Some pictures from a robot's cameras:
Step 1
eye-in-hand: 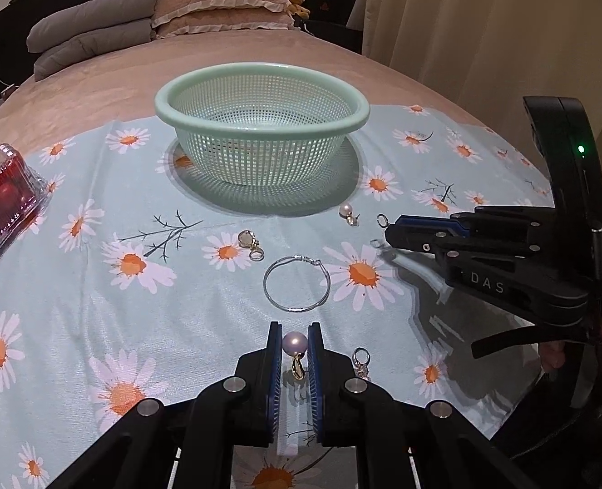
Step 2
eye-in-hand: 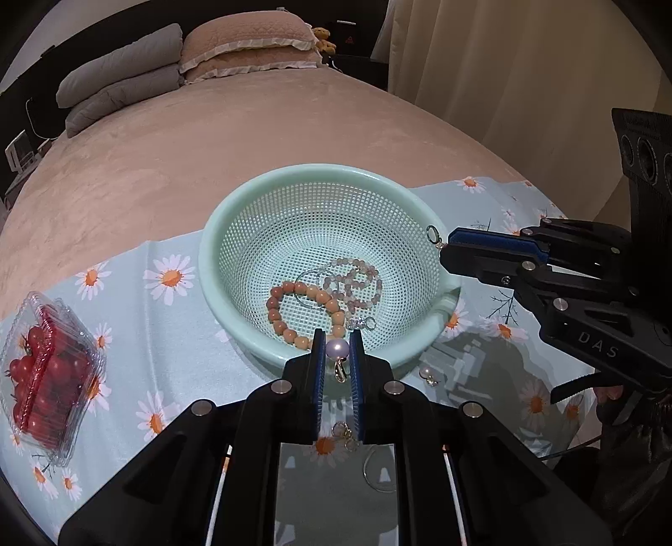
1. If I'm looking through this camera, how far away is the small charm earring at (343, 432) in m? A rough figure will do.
0.18 m
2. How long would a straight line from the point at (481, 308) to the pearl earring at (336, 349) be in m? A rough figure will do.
0.23 m
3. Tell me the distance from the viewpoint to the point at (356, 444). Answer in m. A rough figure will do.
0.18 m
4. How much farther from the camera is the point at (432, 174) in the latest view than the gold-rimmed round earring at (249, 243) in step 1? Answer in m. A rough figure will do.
0.20 m
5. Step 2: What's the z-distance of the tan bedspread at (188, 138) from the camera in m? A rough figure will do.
0.42 m
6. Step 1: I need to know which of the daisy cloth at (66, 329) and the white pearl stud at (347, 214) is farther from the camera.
The white pearl stud
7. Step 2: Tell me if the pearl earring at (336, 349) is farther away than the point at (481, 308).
Nope
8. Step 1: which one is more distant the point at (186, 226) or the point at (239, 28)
The point at (239, 28)
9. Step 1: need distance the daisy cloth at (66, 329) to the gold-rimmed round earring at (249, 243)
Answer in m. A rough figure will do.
0.16 m
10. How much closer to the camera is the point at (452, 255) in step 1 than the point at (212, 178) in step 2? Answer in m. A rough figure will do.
0.20 m
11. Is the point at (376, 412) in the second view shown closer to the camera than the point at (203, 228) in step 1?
Yep
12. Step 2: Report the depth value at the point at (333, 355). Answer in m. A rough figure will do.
0.12 m
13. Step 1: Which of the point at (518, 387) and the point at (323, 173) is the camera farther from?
The point at (323, 173)
